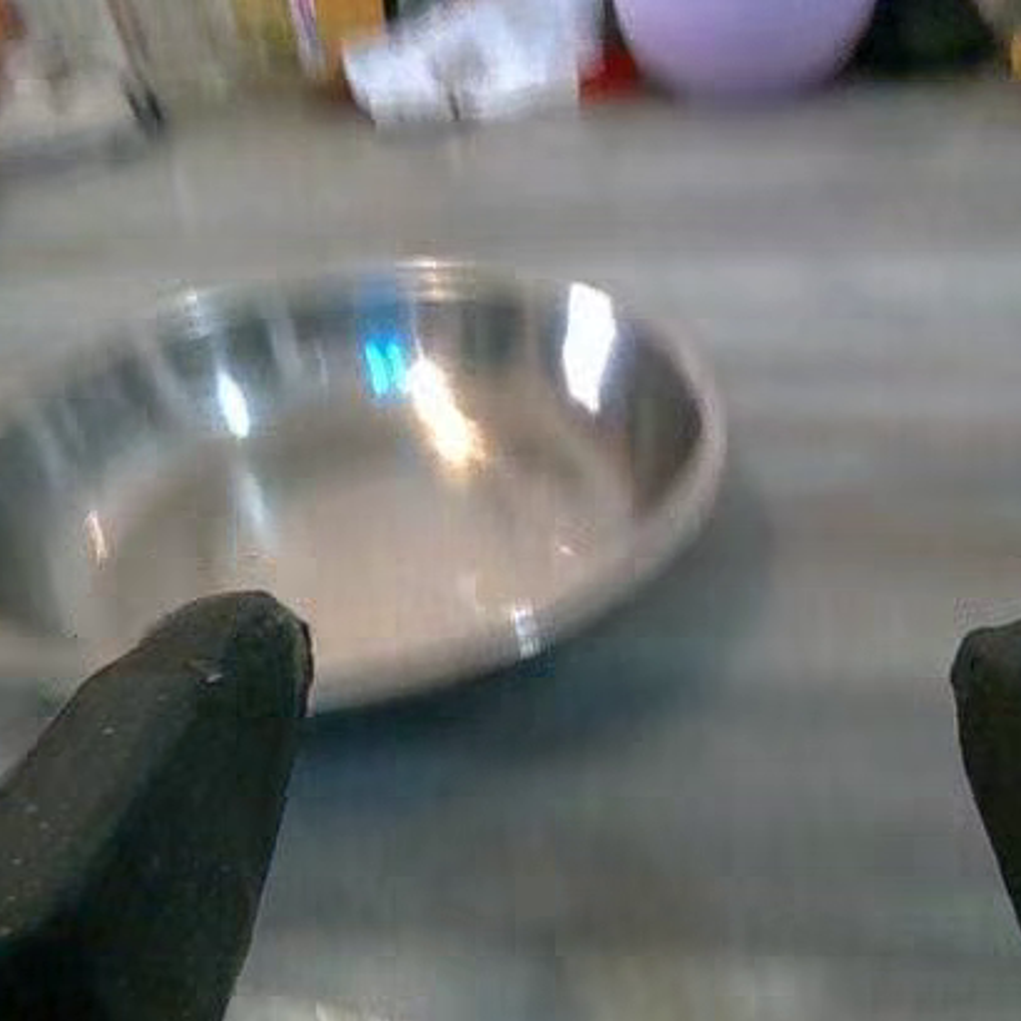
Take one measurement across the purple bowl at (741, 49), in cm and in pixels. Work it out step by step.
Physical size ≈ 11.0 cm
Edges: (633, 49), (850, 49)
Apparent size = 850 - 633 = 217 px
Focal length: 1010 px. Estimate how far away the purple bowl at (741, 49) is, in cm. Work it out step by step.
Distance from the camera = focal length × physical size / apparent size = 1010 × 11.0 / 217 = 51.2 cm
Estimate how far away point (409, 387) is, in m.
0.242
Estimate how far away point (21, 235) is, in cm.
42.1
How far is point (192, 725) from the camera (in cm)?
7.2
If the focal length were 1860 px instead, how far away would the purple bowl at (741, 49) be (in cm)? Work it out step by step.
Distance from the camera = focal length × physical size / apparent size = 1860 × 11.0 / 217 = 94.3 cm
